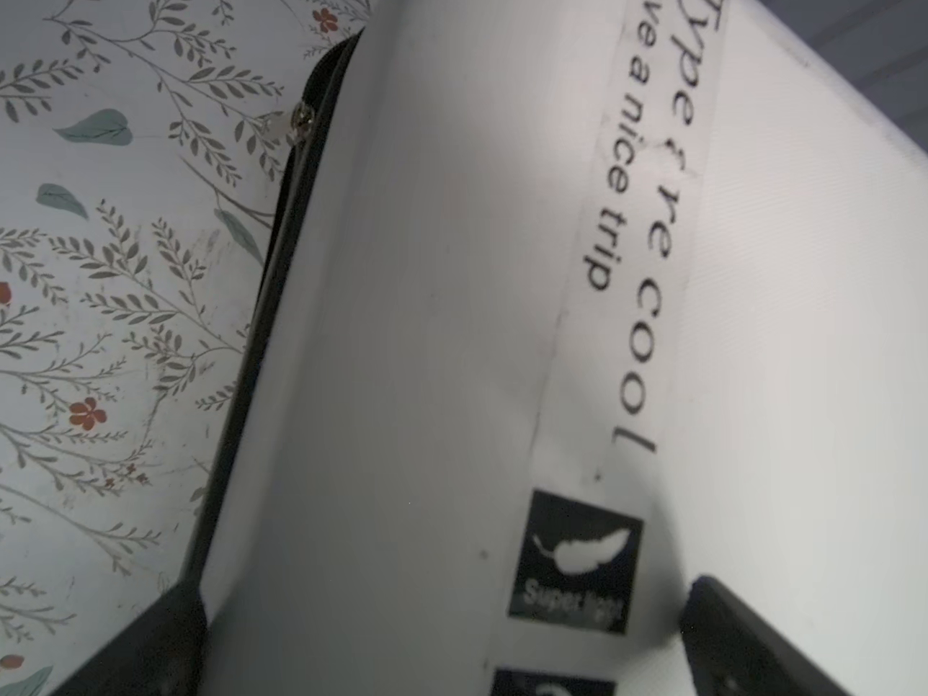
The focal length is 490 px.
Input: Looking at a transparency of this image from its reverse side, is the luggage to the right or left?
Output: left
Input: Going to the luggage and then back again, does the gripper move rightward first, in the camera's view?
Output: yes
